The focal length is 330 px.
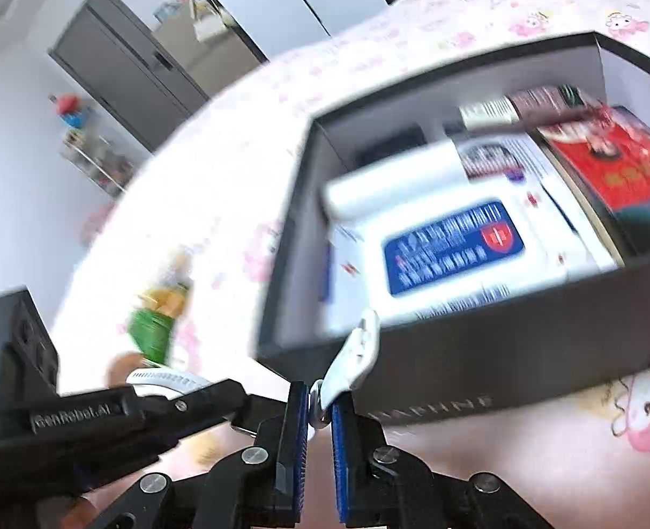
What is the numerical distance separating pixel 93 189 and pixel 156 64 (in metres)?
1.09

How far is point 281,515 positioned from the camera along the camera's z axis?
0.184 ft

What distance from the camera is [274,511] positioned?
2.21 inches

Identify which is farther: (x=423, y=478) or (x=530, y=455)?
(x=530, y=455)

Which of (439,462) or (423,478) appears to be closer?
(423,478)

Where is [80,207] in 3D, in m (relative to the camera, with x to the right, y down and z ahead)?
(-1.853, -0.498, 2.007)

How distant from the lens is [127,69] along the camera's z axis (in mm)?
1865

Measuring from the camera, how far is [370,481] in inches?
2.54

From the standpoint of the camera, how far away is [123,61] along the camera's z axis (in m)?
1.81

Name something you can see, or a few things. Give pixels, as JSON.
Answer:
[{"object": "black cardboard box", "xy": [536, 345]}, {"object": "pink cartoon blanket", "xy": [616, 474]}]

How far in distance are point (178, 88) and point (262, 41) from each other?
97.3 cm

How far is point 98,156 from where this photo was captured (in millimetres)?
2193

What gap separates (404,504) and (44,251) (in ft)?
8.25

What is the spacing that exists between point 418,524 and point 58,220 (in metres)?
2.65

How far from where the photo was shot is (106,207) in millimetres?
2223

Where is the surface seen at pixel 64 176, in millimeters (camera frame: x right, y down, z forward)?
(-1981, -752, 1898)

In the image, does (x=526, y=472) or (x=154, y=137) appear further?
(x=154, y=137)

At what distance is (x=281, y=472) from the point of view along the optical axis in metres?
0.07
